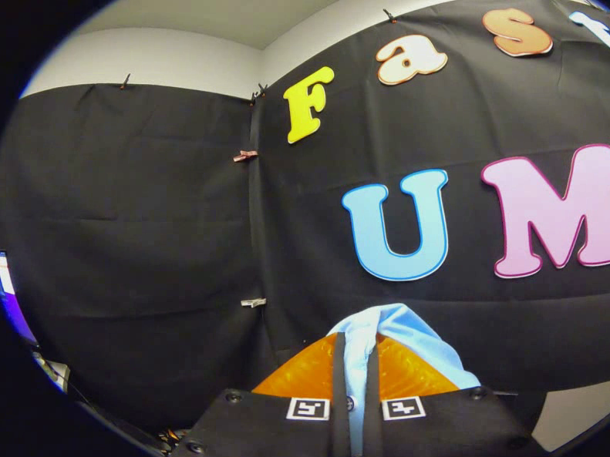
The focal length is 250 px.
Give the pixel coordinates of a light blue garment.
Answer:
(407, 332)

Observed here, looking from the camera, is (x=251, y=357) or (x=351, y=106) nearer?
(x=351, y=106)

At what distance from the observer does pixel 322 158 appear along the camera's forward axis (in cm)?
85.6

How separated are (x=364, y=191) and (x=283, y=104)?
2.280 feet

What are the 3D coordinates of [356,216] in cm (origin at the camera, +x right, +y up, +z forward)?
(15.5, 4.3, 75.2)

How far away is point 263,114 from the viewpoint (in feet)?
3.859

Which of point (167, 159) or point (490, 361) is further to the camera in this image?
point (167, 159)

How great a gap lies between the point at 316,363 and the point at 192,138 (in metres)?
1.198

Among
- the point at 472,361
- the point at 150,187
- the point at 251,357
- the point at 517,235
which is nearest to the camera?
the point at 517,235

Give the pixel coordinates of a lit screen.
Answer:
[4, 277]

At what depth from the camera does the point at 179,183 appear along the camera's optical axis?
0.951m

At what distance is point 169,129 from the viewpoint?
952 mm

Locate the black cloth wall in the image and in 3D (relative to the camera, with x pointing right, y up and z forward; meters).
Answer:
(150,230), at (-0.594, -0.011, 0.833)

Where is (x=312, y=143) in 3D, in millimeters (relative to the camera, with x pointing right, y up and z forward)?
(18, 361, 897)

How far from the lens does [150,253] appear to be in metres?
0.812

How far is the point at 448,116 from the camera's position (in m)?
0.528

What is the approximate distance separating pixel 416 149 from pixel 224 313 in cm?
96.1

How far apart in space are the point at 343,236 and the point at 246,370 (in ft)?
2.632

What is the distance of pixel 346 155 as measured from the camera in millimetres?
780

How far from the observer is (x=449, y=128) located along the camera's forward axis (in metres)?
0.530
